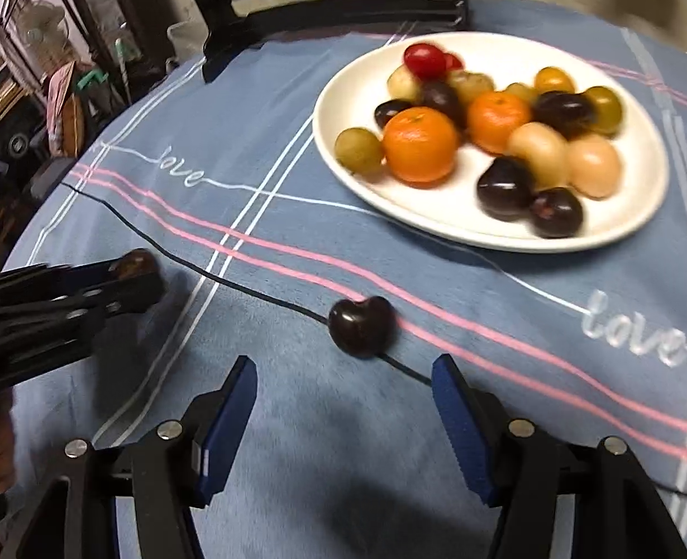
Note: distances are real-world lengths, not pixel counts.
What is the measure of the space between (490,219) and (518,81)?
16.6 cm

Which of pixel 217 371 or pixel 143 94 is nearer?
pixel 217 371

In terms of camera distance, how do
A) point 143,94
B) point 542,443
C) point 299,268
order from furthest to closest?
point 143,94 → point 299,268 → point 542,443

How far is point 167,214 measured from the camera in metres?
0.257

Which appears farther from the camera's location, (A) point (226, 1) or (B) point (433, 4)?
(A) point (226, 1)

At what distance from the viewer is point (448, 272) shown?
0.575 feet

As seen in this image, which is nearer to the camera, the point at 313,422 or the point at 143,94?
the point at 313,422

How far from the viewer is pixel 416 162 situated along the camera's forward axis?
0.180m

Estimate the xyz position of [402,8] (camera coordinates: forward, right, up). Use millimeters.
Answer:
(299, 67, 311)

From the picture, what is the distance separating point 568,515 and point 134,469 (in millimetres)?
161

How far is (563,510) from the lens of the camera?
10.0 centimetres

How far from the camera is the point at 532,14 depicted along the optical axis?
11.94 inches

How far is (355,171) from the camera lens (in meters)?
0.187

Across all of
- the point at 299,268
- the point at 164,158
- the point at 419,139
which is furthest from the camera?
the point at 164,158

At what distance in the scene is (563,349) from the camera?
0.138 m

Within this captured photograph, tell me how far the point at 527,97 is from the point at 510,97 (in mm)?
38

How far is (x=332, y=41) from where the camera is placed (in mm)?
361

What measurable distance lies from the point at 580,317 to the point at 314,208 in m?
0.172

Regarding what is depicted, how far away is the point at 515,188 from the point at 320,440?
159mm

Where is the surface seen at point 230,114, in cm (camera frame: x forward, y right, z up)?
(31.0, -11.6, 16.9)

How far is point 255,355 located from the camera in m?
0.180

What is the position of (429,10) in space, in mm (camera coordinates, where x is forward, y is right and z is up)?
(289, 96, 302)

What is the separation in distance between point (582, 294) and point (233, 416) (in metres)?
0.170
